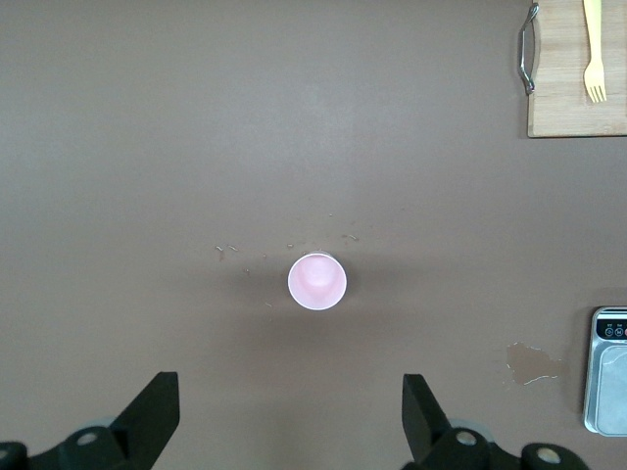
> Tell me how wide the pink cup near (316, 278) is. [millimetres]
87 mm
> Guess how far the pink cup near (316, 278) is from the lens. [millimetres]
569 mm
